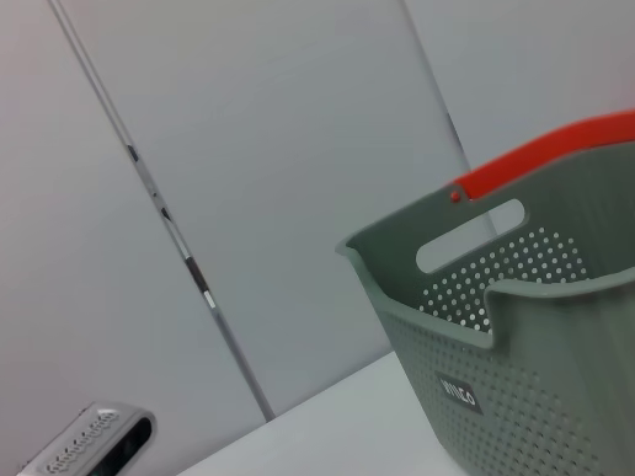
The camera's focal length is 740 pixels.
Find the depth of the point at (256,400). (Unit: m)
The depth is 0.891 m.

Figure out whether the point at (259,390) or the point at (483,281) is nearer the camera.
The point at (483,281).

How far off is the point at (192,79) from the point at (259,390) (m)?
Looks like 0.369 m.

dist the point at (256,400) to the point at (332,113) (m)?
Roughly 0.354 m.

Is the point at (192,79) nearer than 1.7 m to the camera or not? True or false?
True

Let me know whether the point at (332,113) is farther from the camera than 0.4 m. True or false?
True

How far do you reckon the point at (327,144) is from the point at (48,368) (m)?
The distance is about 0.402 m.

